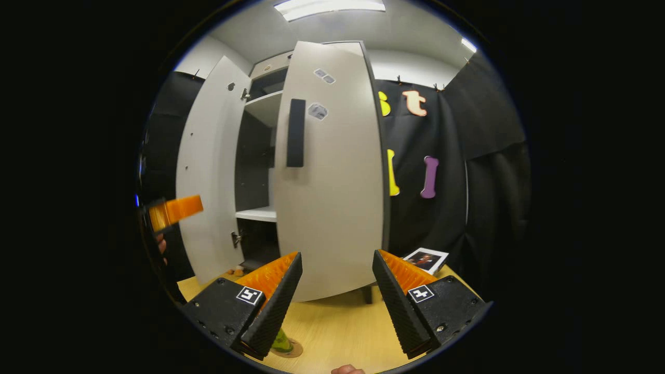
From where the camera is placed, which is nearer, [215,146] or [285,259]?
[285,259]

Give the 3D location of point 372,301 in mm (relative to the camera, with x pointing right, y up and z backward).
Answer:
(128, -369, -384)

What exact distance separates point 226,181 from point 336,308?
61.9cm

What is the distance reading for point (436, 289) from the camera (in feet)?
0.20

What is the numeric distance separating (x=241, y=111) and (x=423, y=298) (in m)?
0.75

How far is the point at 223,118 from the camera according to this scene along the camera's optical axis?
371 mm

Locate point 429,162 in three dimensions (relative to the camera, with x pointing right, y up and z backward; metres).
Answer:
(0.568, 0.245, -0.769)

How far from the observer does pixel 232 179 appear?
0.51 m

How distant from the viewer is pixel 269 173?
30.90 inches

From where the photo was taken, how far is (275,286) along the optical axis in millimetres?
86

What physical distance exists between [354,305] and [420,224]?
26.94 inches

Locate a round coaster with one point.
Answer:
(294,350)

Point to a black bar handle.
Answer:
(296,132)

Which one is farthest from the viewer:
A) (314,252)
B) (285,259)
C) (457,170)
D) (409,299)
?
(457,170)

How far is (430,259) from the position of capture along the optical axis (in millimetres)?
419

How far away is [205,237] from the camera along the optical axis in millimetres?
364

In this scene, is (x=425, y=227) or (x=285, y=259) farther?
(x=425, y=227)

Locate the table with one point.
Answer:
(337, 327)

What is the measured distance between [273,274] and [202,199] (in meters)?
0.46

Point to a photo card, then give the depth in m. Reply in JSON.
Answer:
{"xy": [426, 259], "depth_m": 0.431}

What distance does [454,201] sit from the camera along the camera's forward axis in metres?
0.78
